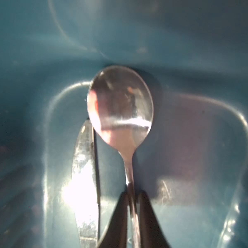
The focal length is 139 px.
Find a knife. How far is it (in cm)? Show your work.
Location: (85, 172)
Edges: (71, 185), (96, 183)
Apparent span = √((96 − 71)² + (185 − 183)²) = 25 px
Real span ≈ 1.6 cm
Distance = focal length × real span / apparent span = 139 × 1.6 / 25 = 8.9 cm
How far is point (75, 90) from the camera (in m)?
0.078
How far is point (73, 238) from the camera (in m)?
0.103
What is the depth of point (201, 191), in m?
0.093
